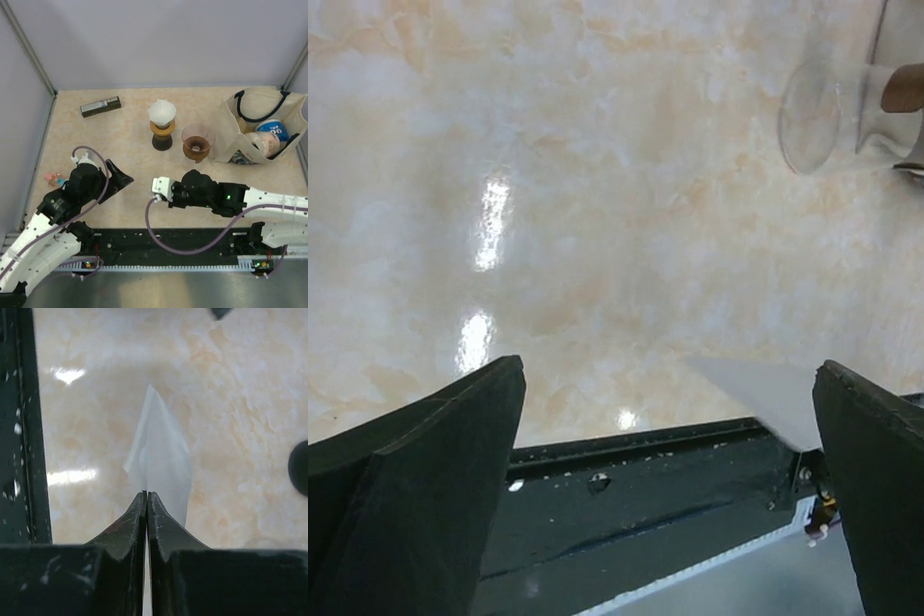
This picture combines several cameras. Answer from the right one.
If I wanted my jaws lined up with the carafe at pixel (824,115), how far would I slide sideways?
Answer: Right: 0.131 m
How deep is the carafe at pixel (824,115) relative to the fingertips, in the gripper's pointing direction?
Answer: Roughly 0.311 m
